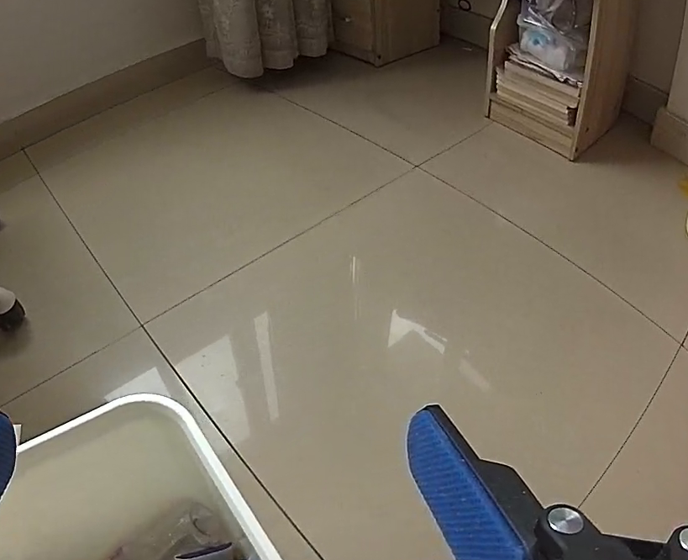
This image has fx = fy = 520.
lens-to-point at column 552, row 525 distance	78 millimetres.
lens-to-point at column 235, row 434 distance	612 millimetres.
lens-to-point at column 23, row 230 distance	880 millimetres.
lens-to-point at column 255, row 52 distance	1175 millimetres.
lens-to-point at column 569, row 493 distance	554 millimetres.
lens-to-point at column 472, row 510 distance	91 millimetres.
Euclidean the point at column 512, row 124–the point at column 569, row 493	819 millimetres.
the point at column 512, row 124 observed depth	1108 millimetres.
